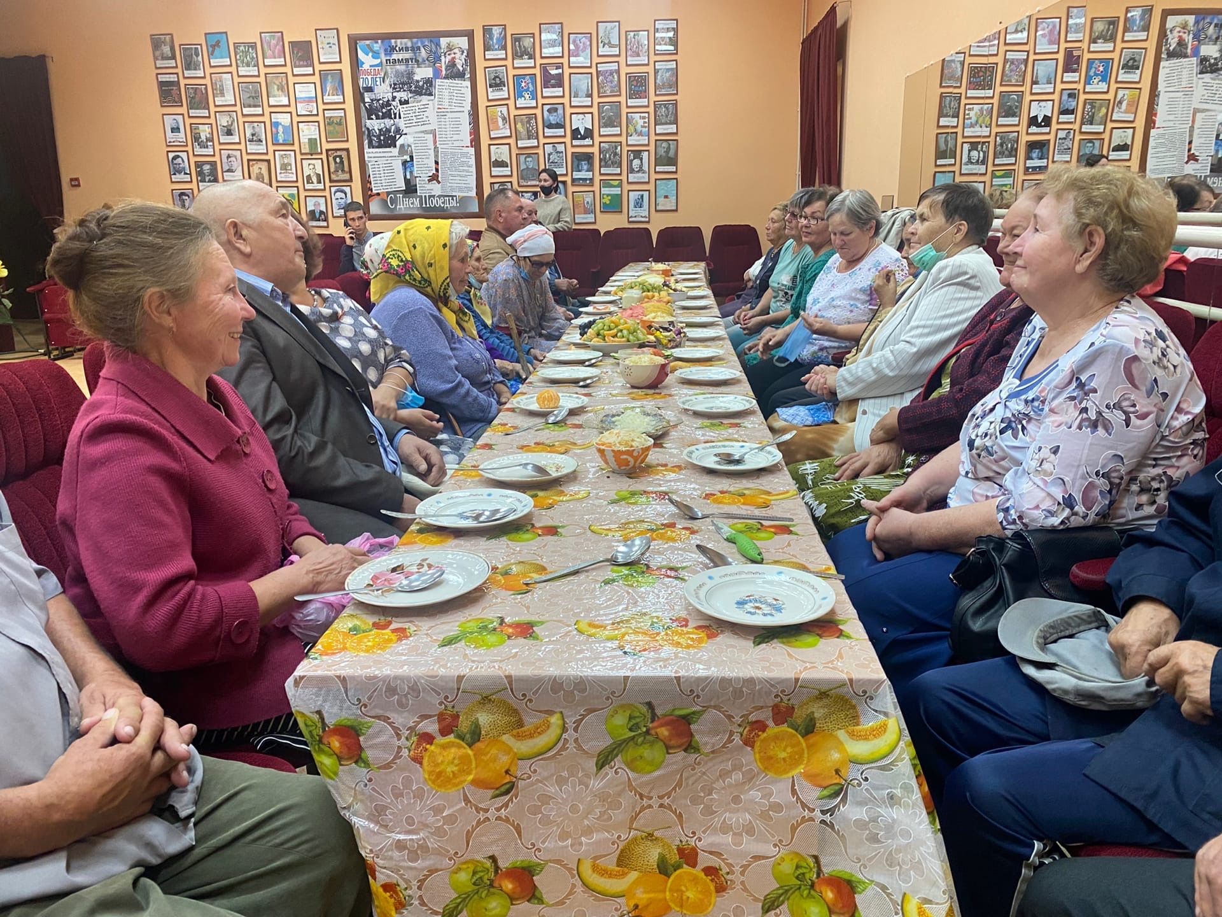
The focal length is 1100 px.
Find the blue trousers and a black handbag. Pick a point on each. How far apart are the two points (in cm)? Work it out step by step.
Blue trousers: at (901, 607), depth ≈ 200.1 cm
Black handbag: at (1019, 580), depth ≈ 176.9 cm
Gap in the image plane ≈ 14.9 cm
Depth gap = 200.1 − 176.9 = 23.2 cm
Total distance = √(gap in the image plane² + depth gap²) = √(14.9² + 23.2²) = 27.6 cm
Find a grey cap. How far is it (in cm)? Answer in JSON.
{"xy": [1072, 654], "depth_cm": 163.6}
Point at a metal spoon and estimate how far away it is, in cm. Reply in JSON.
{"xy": [384, 590], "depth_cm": 152.3}
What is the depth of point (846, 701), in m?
1.298
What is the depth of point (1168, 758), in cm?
144.1
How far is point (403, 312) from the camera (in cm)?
315.6
